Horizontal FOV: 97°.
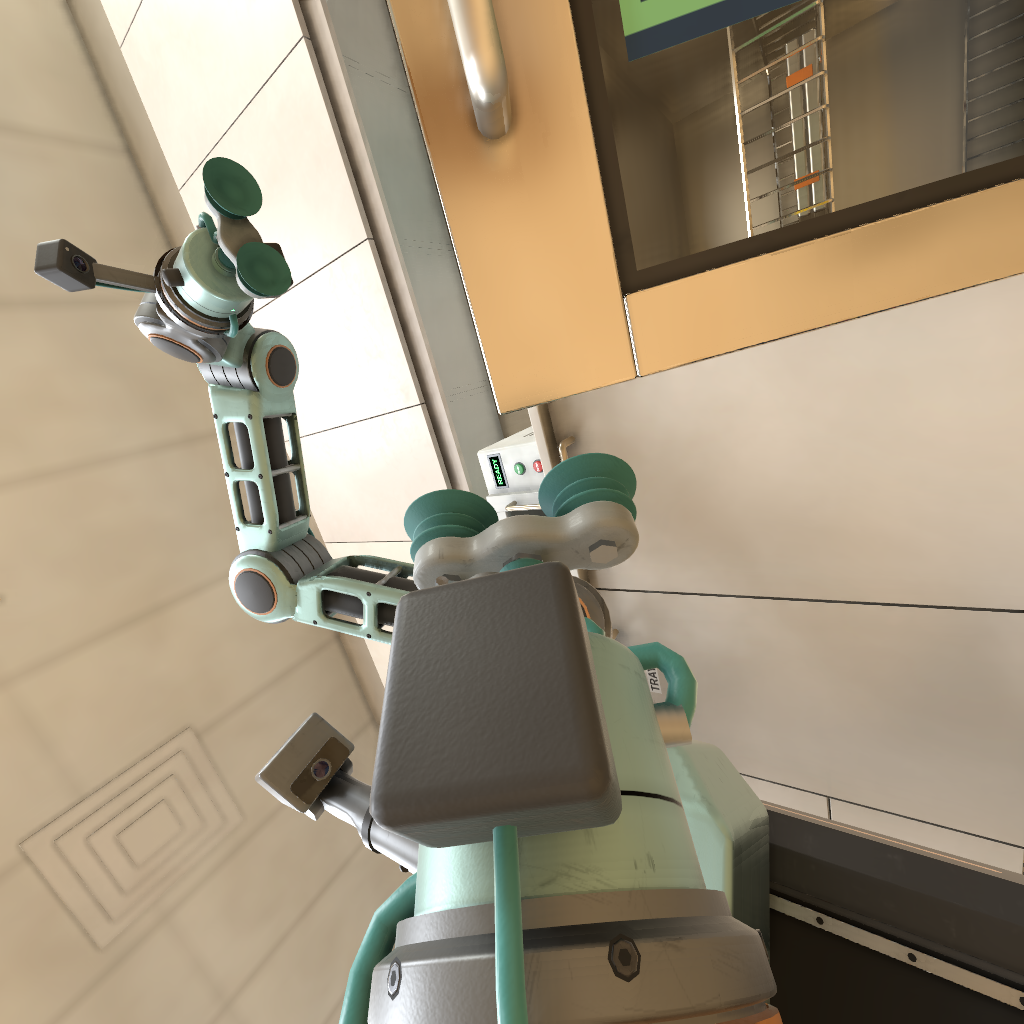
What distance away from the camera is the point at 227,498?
2175 millimetres

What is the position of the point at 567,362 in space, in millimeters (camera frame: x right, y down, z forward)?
(32, -86, 261)

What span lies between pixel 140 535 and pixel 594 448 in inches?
83.48

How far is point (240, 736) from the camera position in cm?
216.8

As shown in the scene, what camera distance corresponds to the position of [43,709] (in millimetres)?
1644

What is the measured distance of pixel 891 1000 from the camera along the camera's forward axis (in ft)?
1.162

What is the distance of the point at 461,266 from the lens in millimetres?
249

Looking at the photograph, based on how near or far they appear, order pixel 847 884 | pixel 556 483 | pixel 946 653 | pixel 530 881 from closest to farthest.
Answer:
1. pixel 530 881
2. pixel 556 483
3. pixel 847 884
4. pixel 946 653

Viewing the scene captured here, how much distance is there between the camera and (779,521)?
0.518 m

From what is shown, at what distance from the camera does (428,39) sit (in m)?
0.220

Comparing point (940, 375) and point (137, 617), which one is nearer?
point (940, 375)

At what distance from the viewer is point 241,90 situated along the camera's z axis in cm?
107.1

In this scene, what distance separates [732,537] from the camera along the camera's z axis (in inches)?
21.79

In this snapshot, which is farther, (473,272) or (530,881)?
(473,272)

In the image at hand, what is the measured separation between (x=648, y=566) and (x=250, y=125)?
1.389 meters

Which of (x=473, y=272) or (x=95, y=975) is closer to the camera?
(x=473, y=272)

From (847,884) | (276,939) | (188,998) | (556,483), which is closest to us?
(556,483)

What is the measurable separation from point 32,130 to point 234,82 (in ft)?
4.483

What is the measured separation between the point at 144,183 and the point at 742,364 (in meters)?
2.698

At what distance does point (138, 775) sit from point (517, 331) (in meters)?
2.502

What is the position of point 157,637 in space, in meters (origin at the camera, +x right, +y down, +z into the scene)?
(-1.513, 0.536, 1.927)

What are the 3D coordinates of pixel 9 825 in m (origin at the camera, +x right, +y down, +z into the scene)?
(-1.741, 1.086, 1.564)

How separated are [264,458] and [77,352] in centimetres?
199.6
